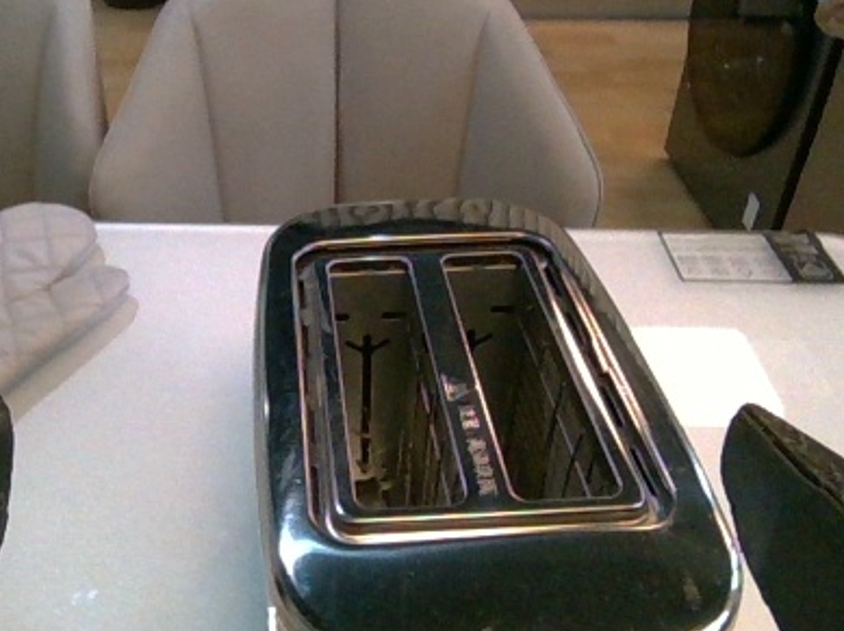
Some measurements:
how far ahead along the gripper direction is the toaster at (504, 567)
Reply in plain English.
That'd be 4.0 inches.
How far does the toaster sit to either side of the jaws? Reply in plain English.
Approximately 2.2 inches right.
Which way, up or down in the wrist camera picture, should the jaws move so they point straight at the toaster? Reply in plain English.
Down.
